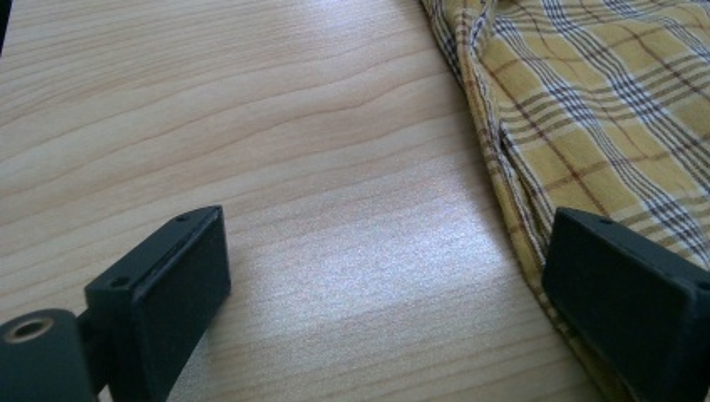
> Is the camera closer to the shirt seen at (586, 118) than to the point at (255, 19)? Write 1 for yes and 0 for no.
1
> Depth to the point at (553, 72), please. A rough figure will do.
Roughly 5 inches from the viewpoint.
> What's the distance from my viewpoint to the point at (297, 114)? A rough figure will do.
I'd estimate 5 inches.
> Measure the shirt seen at (586, 118) to the point at (297, 114), straight line. A rough figure will do.
4 inches
> From where this photo was taken, how far away is the point at (36, 128)? A rough figure will do.
I'd say 5 inches.
> Give the depth of the point at (245, 97) relative to the camera. A rough figure will do.
I'd estimate 5 inches.
> In this picture, how far from the camera is the point at (426, 319)? A rough figure will do.
4 inches, roughly.
> the depth at the point at (310, 61)? A rough figure will do.
I'd say 6 inches.
